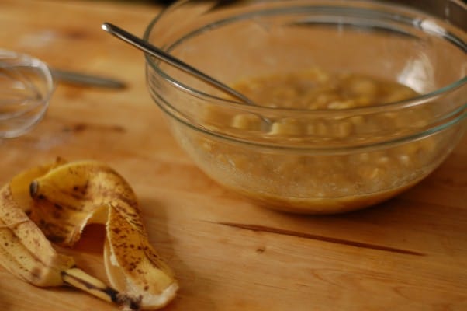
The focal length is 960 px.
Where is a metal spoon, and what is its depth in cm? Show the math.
Location: (171, 60)
Endpoints: (103, 24), (254, 103)
Size in the image = sqrt((254 - 103)**2 + (103 - 24)**2) = 170 px
Real size ~ 10.5 cm
Depth = focal length * real size / size in the image = 960 * 10.5 / 170 = 59.3 cm
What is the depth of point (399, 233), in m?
0.59
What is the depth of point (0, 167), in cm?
66.9
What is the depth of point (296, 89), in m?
0.68
